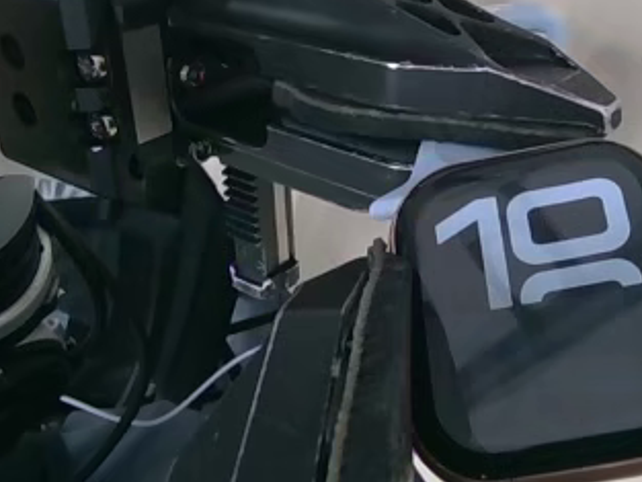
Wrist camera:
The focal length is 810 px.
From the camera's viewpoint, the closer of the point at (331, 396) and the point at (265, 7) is the point at (331, 396).
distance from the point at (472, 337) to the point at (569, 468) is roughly 17 millimetres
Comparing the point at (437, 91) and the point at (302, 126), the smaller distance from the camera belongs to the point at (437, 91).
